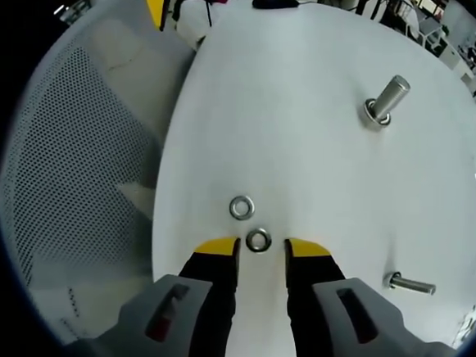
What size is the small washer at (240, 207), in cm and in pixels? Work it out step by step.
Real size ≈ 1.8 cm
Opposite edges: (229, 207), (254, 207)
Size in pixels = 254 - 229 = 25 px
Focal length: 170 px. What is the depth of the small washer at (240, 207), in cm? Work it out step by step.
Distance = focal length * real size / size in pixels = 170 * 1.8 / 25 = 12.2 cm
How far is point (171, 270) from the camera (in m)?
0.109
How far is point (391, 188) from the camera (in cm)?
12.8
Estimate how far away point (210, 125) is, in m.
0.153
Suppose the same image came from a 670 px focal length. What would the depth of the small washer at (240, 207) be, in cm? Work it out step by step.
Distance = focal length * real size / size in pixels = 670 * 1.8 / 25 = 48.2 cm
